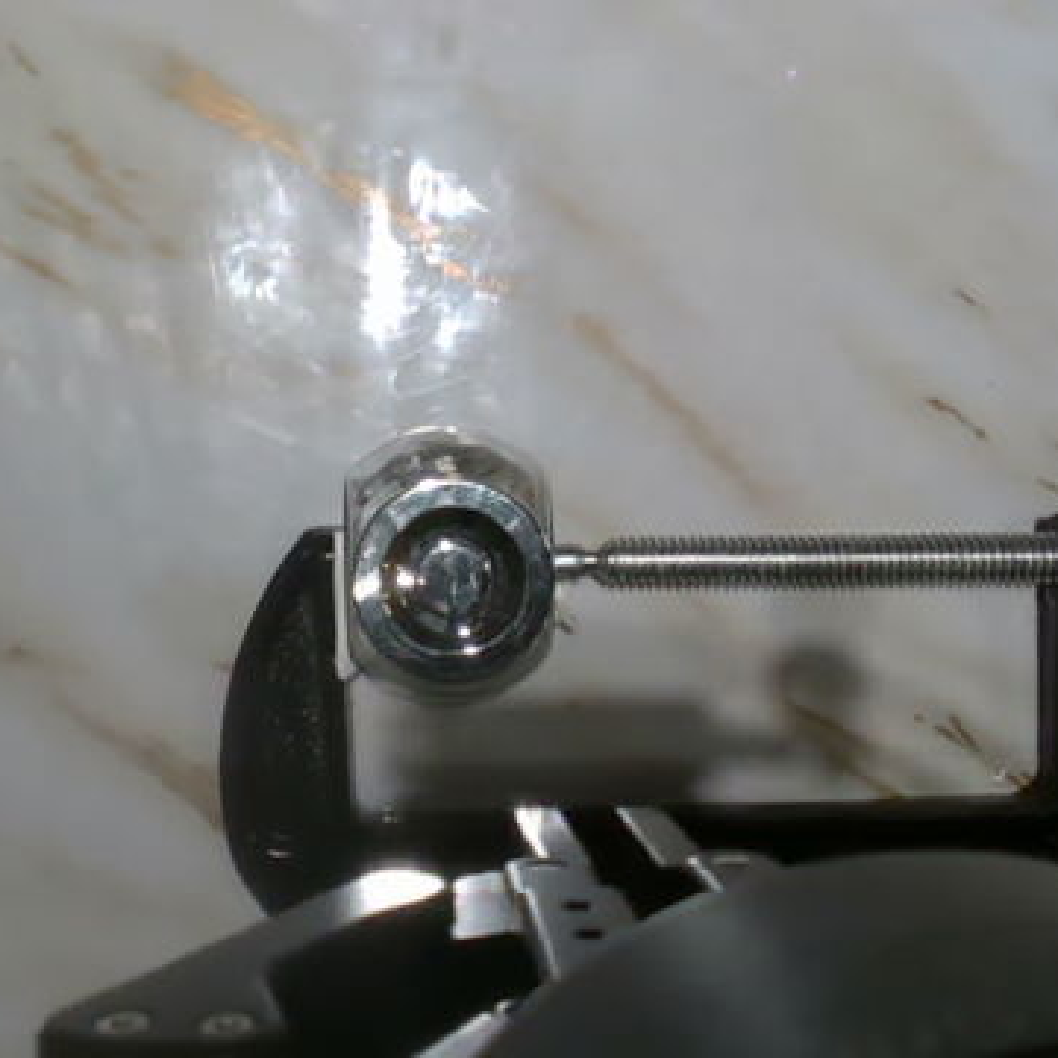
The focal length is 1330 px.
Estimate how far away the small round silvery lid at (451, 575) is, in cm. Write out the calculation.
True size ≈ 5.6 cm
Edges: (451, 483), (451, 692)
Size in the image = 692 - 483 = 209 px
Depth = focal length * true size / size in the image = 1330 * 5.6 / 209 = 35.6 cm
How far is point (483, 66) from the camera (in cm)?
41.6
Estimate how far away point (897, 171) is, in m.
0.41
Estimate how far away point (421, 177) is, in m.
0.42
